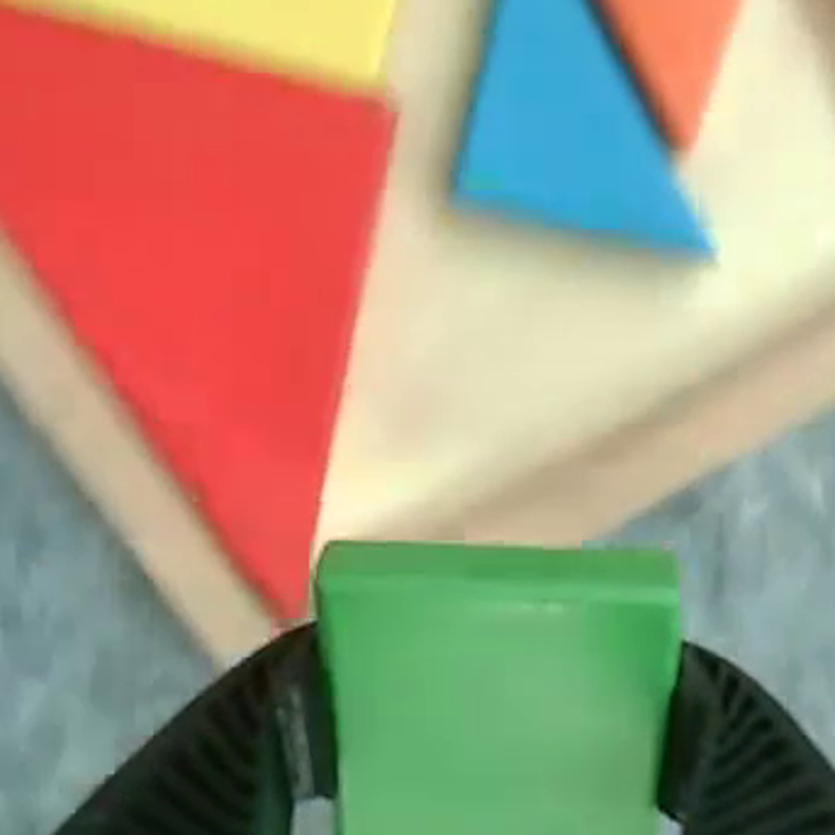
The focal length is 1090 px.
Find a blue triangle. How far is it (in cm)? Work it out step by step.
Pixel: (565, 147)
Edges: (460, 152), (624, 71)
Size in the image = √((624 − 460)² + (152 − 71)²) = 183 px
Physical size ≈ 2.1 cm
Depth = focal length × physical size / size in the image = 1090 × 2.1 / 183 = 12.5 cm
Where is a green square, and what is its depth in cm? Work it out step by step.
Pixel: (500, 675)
Edges: (334, 694), (667, 703)
Size in the image = √((667 − 334)² + (703 − 694)²) = 333 px
Physical size ≈ 3.4 cm
Depth = focal length × physical size / size in the image = 1090 × 3.4 / 333 = 11.1 cm
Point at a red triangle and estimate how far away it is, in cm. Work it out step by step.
Pixel: (186, 195)
Edges: (51, 293), (333, 93)
Size in the image = √((333 − 51)² + (293 − 93)²) = 346 px
Physical size ≈ 4.3 cm
Depth = focal length × physical size / size in the image = 1090 × 4.3 / 346 = 13.5 cm
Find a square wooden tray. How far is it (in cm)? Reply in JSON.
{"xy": [544, 383], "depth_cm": 14.9}
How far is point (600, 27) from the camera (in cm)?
12.9
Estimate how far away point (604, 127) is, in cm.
13.2
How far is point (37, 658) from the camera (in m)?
0.161
